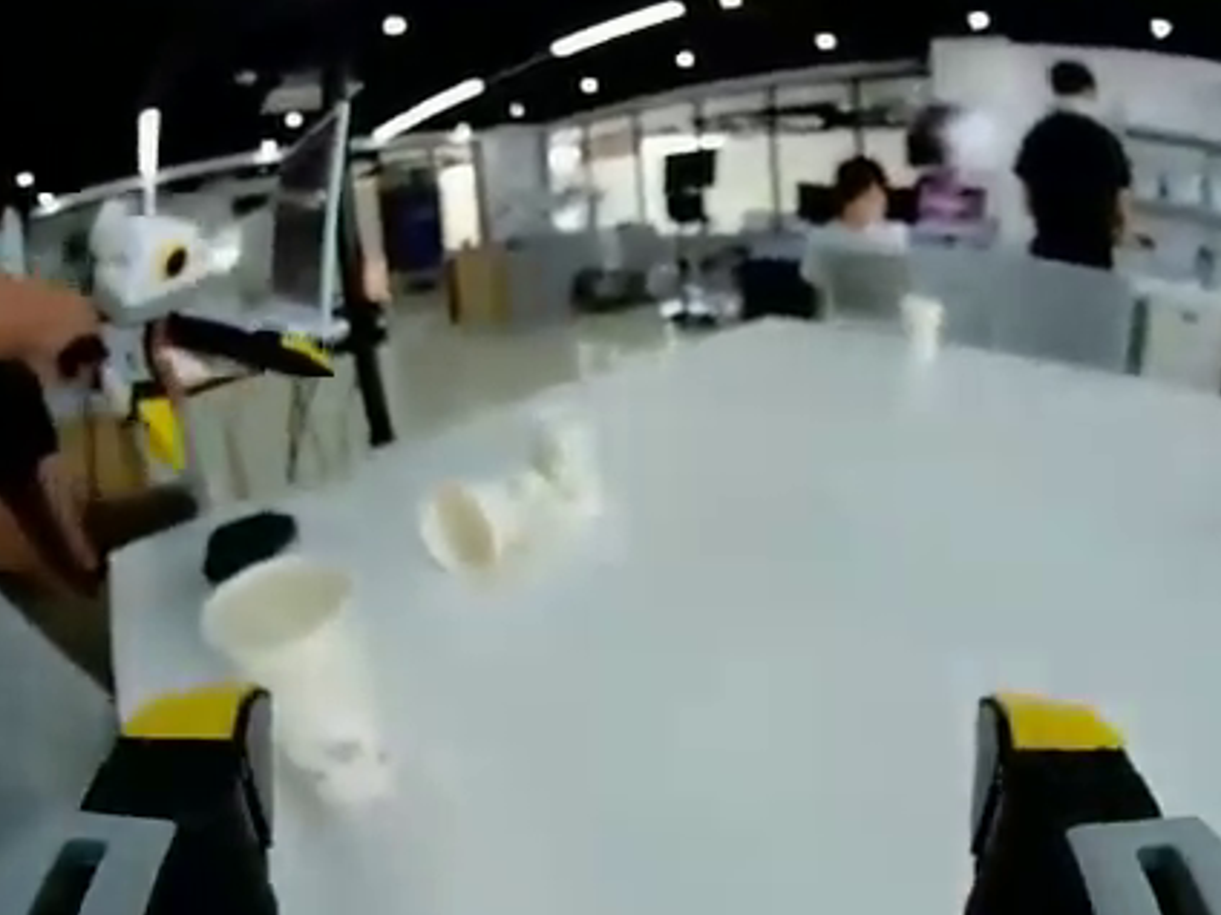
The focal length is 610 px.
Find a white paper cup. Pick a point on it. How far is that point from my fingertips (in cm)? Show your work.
Where the fingertips would meet: at (665, 680), depth ≈ 12.8 cm
White paper cup: at (476, 522), depth ≈ 40.0 cm
Ahead = object depth - fingertip depth = 40.0 - 12.8 = 27.2 cm
Right of the fingertips ≈ -10.4 cm
Down from the fingertips ≈ 0.5 cm
Distance = √(ahead² + right² + down²) = √(27.2² + (-10.4)² + 0.5²) = 29.1 cm
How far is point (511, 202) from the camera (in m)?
5.46
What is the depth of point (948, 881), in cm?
16.3
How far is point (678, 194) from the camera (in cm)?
453.1
